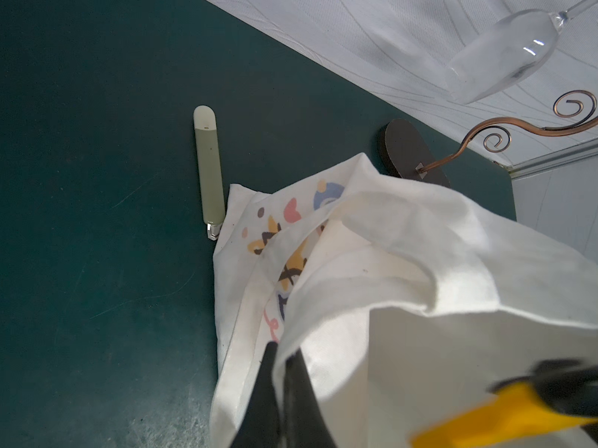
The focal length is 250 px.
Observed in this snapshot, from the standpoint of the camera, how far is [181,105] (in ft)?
1.03

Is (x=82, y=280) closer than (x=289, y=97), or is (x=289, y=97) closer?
(x=82, y=280)

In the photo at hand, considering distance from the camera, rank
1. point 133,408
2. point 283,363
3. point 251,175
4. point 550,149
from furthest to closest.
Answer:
1. point 550,149
2. point 251,175
3. point 133,408
4. point 283,363

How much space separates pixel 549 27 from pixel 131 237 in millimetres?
479

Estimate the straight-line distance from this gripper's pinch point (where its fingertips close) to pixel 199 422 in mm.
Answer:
249

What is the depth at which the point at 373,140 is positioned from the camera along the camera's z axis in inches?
18.81

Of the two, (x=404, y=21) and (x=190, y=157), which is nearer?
(x=190, y=157)

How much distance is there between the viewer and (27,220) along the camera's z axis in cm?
22.3

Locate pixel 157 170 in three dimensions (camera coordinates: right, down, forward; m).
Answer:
(-0.170, -0.061, 0.287)

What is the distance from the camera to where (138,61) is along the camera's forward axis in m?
0.30

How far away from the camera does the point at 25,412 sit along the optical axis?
0.669 feet

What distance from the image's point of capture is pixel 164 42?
31.8 cm

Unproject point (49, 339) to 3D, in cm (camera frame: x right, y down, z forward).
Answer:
(-23.1, 10.0, 21.8)

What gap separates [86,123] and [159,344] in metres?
0.24

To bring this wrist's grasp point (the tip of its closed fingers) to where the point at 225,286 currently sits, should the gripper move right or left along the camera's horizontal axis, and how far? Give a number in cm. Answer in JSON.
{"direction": "left", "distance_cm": 7.6}

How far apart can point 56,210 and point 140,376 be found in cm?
17.9

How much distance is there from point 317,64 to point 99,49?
0.33 m

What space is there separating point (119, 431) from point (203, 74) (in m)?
0.40

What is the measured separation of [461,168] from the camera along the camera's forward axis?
23.81 inches

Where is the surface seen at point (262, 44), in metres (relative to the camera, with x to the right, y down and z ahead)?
(-0.061, -0.273, 0.395)

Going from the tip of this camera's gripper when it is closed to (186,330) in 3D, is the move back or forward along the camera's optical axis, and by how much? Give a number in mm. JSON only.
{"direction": "forward", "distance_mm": 178}

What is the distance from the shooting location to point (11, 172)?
223 millimetres

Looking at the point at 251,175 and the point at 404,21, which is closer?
the point at 251,175

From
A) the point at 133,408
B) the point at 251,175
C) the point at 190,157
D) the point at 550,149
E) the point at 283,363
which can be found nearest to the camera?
the point at 283,363

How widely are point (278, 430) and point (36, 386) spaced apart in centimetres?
28.0

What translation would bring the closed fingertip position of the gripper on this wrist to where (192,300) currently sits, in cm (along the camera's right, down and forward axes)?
(-11.7, 3.4, 18.6)

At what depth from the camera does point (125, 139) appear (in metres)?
0.28
